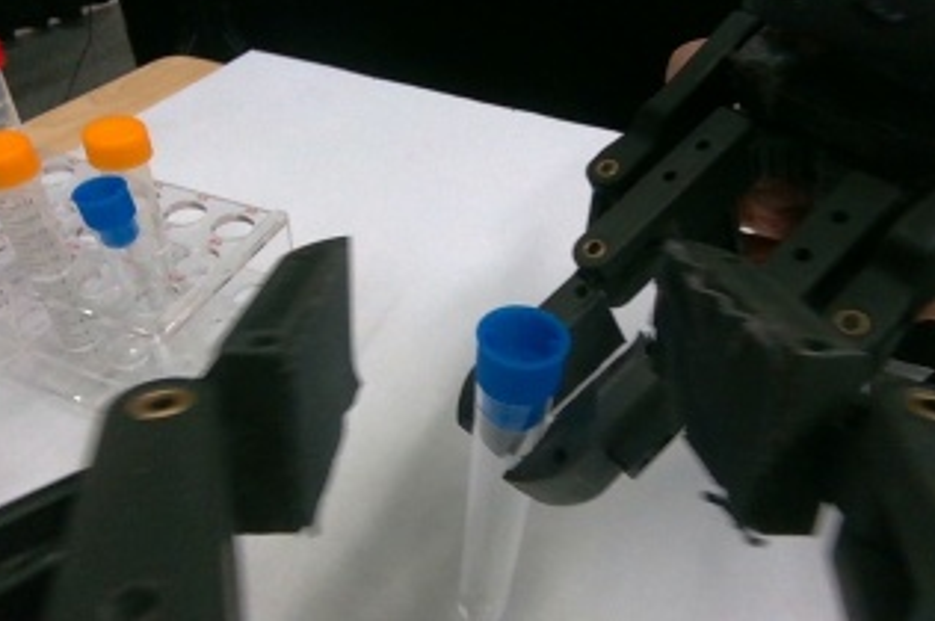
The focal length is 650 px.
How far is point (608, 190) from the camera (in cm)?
15.4
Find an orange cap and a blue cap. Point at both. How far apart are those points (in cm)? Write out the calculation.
Orange cap: pixel (1, 161), depth ≈ 20.6 cm
Blue cap: pixel (99, 196), depth ≈ 19.8 cm
Offset across the image ≈ 3.8 cm
Depth offset = 20.6 - 19.8 = 0.8 cm
Total distance = √(offset across the image² + depth offset²) = √(3.8² + 0.8²) = 3.9 cm
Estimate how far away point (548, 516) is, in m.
0.248
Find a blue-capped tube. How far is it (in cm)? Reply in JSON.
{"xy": [522, 335], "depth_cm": 12.4}
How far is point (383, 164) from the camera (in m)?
0.440
